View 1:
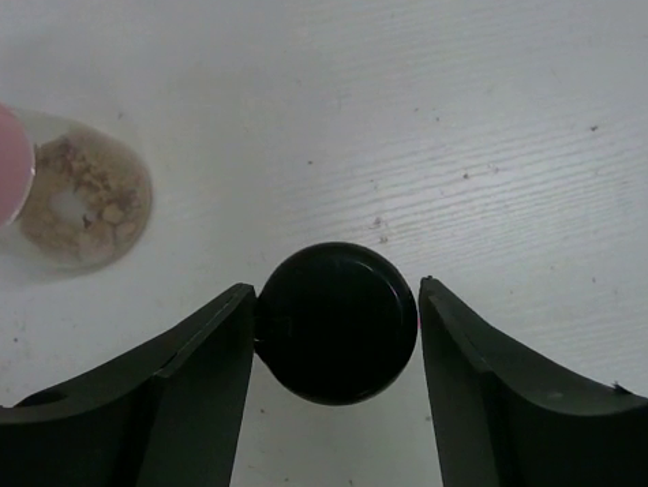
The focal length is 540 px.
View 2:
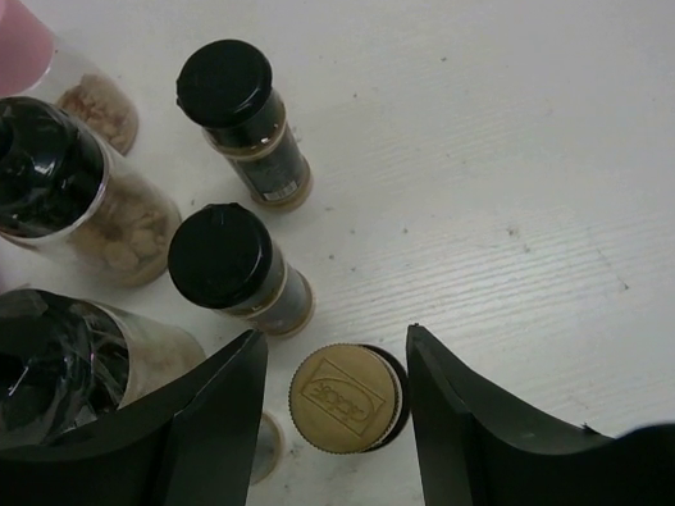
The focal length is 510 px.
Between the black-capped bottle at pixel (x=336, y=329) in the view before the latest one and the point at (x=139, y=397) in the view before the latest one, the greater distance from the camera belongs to the black-capped bottle at pixel (x=336, y=329) in the view before the latest one.
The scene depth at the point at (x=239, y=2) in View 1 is 0.25 m.
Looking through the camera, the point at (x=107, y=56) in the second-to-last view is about 0.26 m away.
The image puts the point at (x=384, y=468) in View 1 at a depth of 0.23 m.
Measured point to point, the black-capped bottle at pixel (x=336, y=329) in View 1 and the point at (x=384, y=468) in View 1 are 0.13 m apart.
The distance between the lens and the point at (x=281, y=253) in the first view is 0.24 m.
